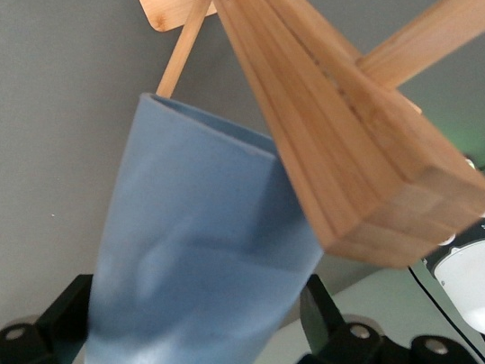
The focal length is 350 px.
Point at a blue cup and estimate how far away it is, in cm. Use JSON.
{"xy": [209, 254], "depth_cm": 9.8}
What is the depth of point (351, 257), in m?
0.068
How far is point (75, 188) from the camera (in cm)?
50.4
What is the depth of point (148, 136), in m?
0.103
